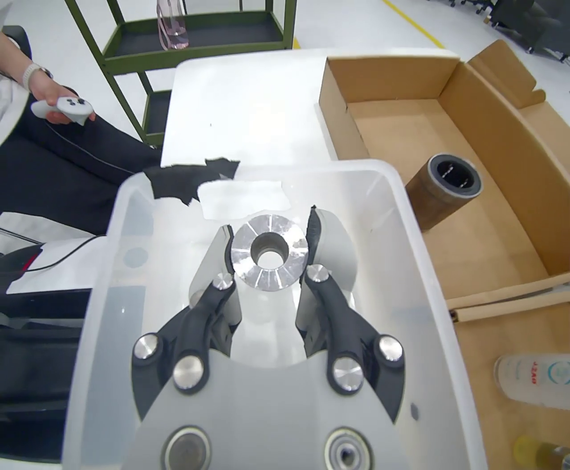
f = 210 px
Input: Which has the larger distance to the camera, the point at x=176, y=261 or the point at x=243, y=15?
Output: the point at x=243, y=15
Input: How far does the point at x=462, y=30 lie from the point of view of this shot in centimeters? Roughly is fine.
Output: 201 cm
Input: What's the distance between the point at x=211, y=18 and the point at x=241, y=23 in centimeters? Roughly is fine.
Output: 12 cm
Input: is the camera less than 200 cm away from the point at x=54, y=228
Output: yep
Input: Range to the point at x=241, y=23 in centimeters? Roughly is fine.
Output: 87 cm
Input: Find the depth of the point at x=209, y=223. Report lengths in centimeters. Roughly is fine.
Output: 21 cm
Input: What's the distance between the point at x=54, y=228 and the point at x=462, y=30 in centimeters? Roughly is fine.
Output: 384 cm
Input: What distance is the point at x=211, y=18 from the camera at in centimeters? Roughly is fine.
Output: 85 cm
